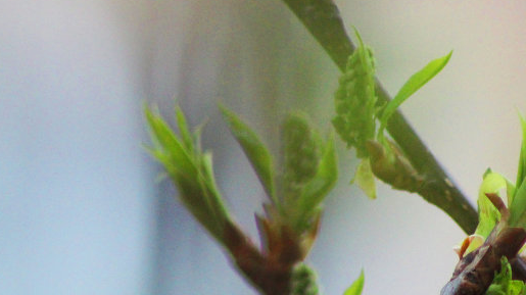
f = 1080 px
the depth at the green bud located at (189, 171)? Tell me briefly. Around 12.5 centimetres.
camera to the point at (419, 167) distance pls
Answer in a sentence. I'd estimate 10.7 centimetres.
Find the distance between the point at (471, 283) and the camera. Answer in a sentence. The depth is 9.4 centimetres.
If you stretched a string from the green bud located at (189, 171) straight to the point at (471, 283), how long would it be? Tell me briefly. Around 4.6 centimetres, point to point.
